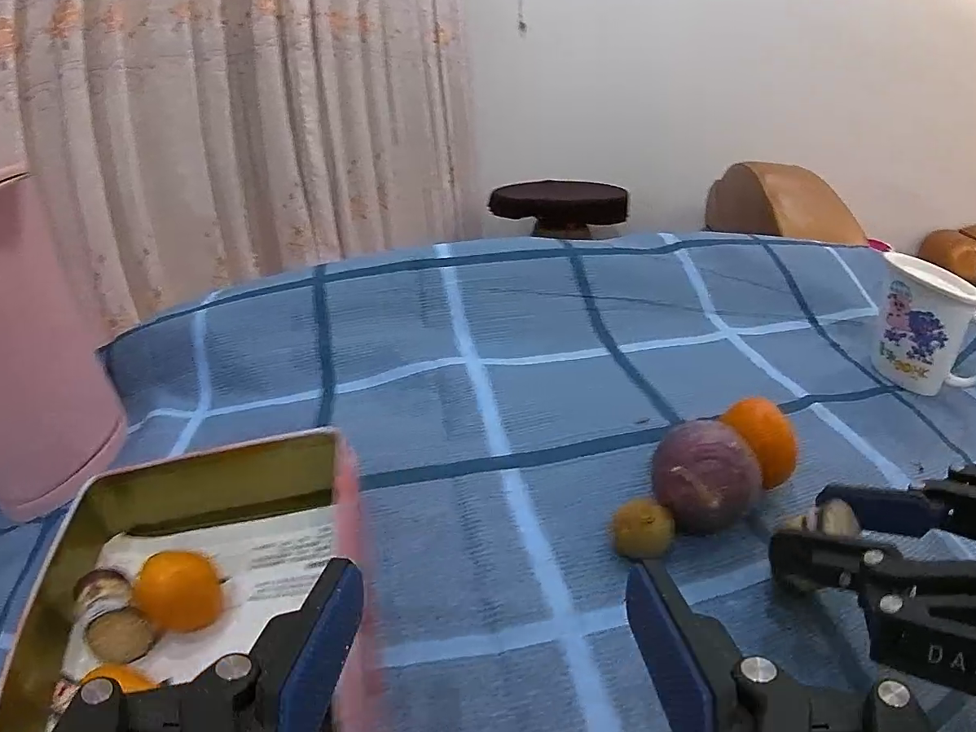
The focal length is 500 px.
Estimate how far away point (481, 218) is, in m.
2.457
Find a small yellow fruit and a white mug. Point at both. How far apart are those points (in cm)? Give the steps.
Small yellow fruit: pixel (642, 529), depth ≈ 19.5 cm
White mug: pixel (909, 357), depth ≈ 28.9 cm
Gap in the image plane ≈ 28.7 cm
Depth gap = 28.9 - 19.5 = 9.4 cm
Distance = √(gap in the image plane² + depth gap²) = √(28.7² + 9.4²) = 30.2 cm
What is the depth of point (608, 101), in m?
2.003
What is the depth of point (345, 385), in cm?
33.8
